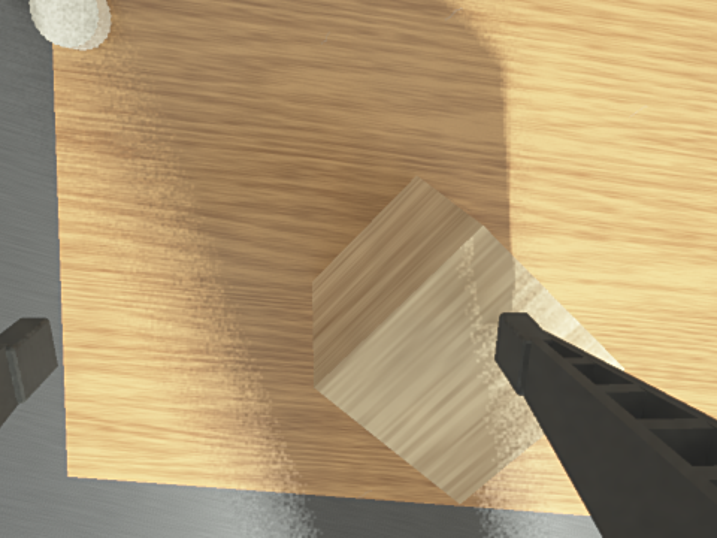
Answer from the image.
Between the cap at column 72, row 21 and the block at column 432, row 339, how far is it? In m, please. 0.157 metres
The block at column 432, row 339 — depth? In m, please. 0.139 metres
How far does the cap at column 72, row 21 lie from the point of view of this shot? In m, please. 0.170 metres
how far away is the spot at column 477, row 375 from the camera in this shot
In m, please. 0.144 metres
